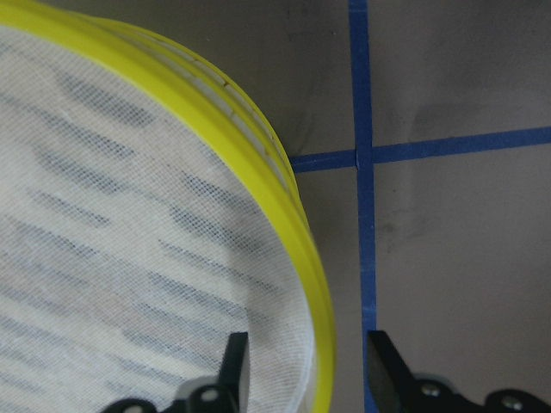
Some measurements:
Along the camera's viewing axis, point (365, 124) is 22.2 cm out.
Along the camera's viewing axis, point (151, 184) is 14.0 cm out.
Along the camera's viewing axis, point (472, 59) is 21.3 cm out.
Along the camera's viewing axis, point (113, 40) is 9.3 cm out.
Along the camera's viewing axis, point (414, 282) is 25.8 cm out.
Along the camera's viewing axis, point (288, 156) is 22.6 cm out.
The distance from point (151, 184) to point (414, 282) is 18.7 cm.
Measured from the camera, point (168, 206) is 14.3 cm away.
